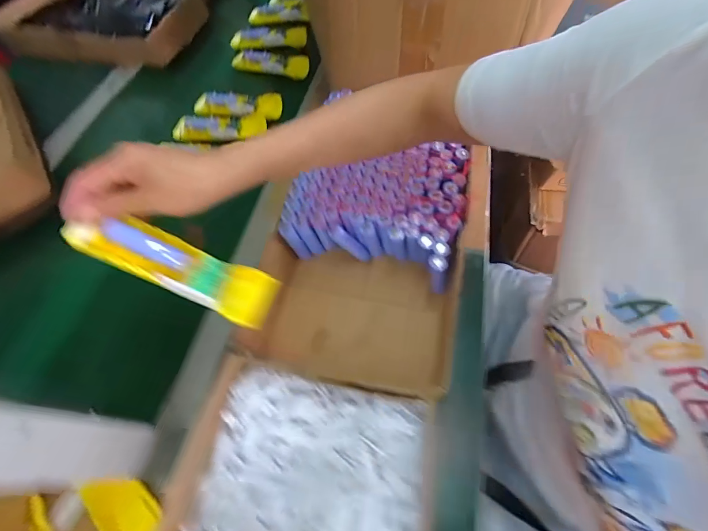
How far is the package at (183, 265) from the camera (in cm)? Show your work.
Opposite edges: (65, 222), (266, 315)
Real size ≈ 19.4 cm
Size in pixels = √((266 − 65)² + (315 − 222)²) = 221 px
Focal length ≈ 360 px
Distance = focal length × real size / size in pixels = 360 × 19.4 / 221 = 31.6 cm
